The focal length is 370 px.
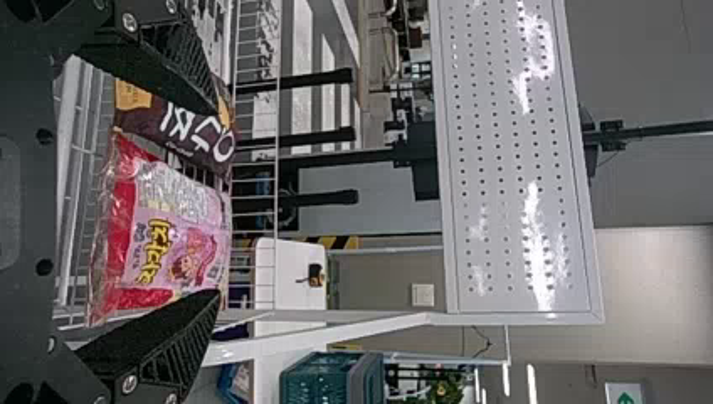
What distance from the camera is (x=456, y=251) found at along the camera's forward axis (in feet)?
1.636

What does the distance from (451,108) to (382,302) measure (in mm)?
1728

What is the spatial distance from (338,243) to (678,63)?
2329mm

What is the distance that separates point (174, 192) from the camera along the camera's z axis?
40.2 cm

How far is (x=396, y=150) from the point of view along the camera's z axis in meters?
1.456

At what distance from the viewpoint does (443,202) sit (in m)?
0.512

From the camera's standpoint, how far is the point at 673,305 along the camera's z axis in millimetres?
1828

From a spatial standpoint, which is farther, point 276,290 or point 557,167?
point 276,290

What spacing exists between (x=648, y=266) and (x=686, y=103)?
39.98 inches

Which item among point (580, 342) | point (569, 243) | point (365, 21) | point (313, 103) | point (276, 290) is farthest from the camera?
point (365, 21)

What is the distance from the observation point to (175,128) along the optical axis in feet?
1.317

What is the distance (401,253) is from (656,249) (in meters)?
1.331

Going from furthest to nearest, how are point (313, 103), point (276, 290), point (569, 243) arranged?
point (313, 103), point (276, 290), point (569, 243)

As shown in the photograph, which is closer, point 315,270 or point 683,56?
point 315,270

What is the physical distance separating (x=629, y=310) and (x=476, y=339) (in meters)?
0.788

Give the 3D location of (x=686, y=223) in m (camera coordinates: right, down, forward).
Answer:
(1.857, 0.129, 2.069)

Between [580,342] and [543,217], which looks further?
[580,342]

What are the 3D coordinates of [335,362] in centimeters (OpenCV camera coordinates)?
(-8.3, 50.7, 113.8)

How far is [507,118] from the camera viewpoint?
51.6cm

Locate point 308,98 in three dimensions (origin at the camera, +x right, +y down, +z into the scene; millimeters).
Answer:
(-573, -1092, 3912)

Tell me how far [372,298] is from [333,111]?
3377 millimetres

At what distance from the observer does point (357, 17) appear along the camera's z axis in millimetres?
6865

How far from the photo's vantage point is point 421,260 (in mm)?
2101
